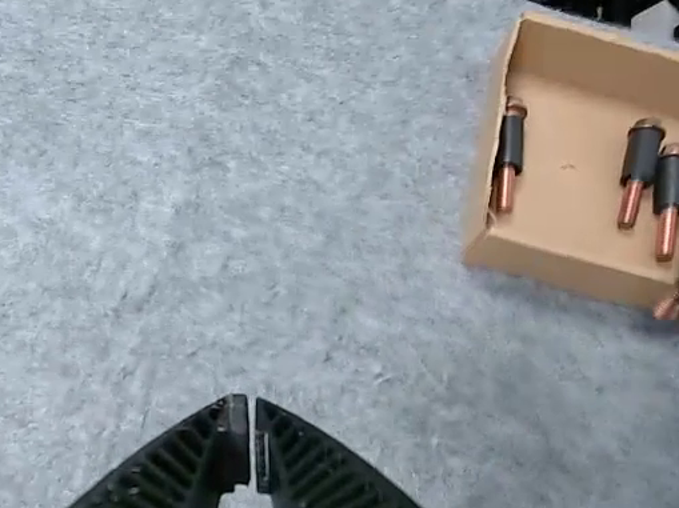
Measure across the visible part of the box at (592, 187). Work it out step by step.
Physical size ≈ 15.5 cm
Opposite edges: (568, 289), (629, 39)
Apparent size = √((629 - 568)² + (289 - 39)²) = 257 px
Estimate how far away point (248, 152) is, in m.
0.359
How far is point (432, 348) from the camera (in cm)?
32.9
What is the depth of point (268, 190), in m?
0.352
